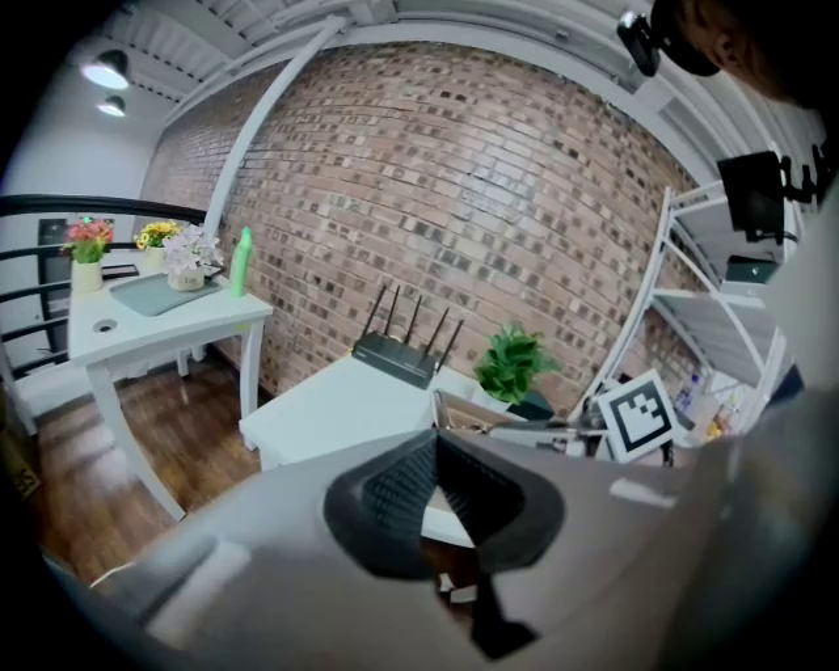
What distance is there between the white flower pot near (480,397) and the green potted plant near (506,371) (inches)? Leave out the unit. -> 4.0
